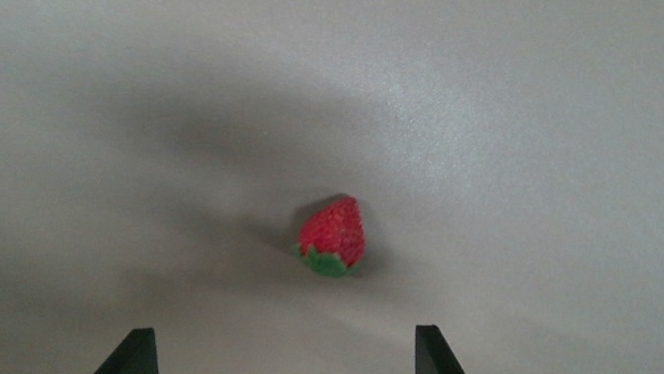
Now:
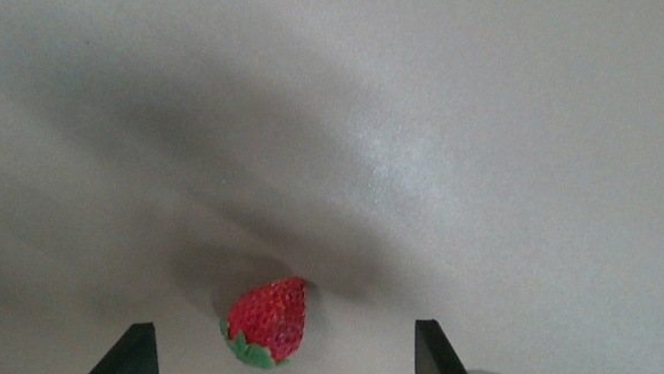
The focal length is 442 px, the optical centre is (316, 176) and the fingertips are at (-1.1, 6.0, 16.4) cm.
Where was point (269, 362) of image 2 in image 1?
[340, 266]
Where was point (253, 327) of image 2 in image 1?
[320, 239]
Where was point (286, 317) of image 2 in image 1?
[345, 226]
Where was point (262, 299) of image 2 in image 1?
[322, 216]
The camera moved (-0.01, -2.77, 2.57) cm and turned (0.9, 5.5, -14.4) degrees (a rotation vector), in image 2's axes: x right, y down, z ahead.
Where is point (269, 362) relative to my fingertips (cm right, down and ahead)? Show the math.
Same point in image 1: (340, 266)
Lens distortion: small
Without the rotation = (340, 266) rotated by (-0.9, -5.5, 14.4) degrees = (274, 271)
Shift in y = 271 - 362 = -91 px
Pixels from centre = 271 - 176 = 95 px
Depth = (focal length * move down - pixels from centre * move ahead) / shift = (442 * (-2.77) - 95 * 2.57) / (-91) = (-1224.34 - 244.15) / (-91) = -1468.49 / (-91) = 16.1 cm
Right of the camera = (x - centre x) * depth / focal length = (269 - 316) * 16.1 / 442 = -1.7 cm
Down from the camera = (y - centre y) * depth / focal length = (362 - 176) * 16.1 / 442 = 6.8 cm
From the fingertips = (right, down, depth) - fingertips = (-1.7, 6.8, 16.1) - (-1.1, 6.0, 16.4) = (-0.6, 0.8, -0.3) cm
Would the fingertips close on that exact spot? yes
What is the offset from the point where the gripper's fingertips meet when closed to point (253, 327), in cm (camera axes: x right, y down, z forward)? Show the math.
Same point in image 1: (320, 239)
Lens distortion: small
Without the rotation = (320, 239) rotated by (-0.9, -5.5, 14.4) degrees = (261, 240)
Shift in y = 240 - 327 = -87 px
Pixels from centre = 240 - 176 = 64 px
Depth = (focal length * move down - pixels from centre * move ahead) / shift = (442 * (-2.77) - 64 * 2.57) / (-87) = (-1224.34 - 164.48) / (-87) = -1388.82 / (-87) = 16.0 cm
Right of the camera = (x - centre x) * depth / focal length = (253 - 316) * 16.0 / 442 = -2.3 cm
Down from the camera = (y - centre y) * depth / focal length = (327 - 176) * 16.0 / 442 = 5.5 cm
From the fingertips = (right, down, depth) - fingertips = (-2.3, 5.5, 16.0) - (-1.1, 6.0, 16.4) = (-1.2, -0.5, -0.4) cm
Would the fingertips close on that exact spot? yes
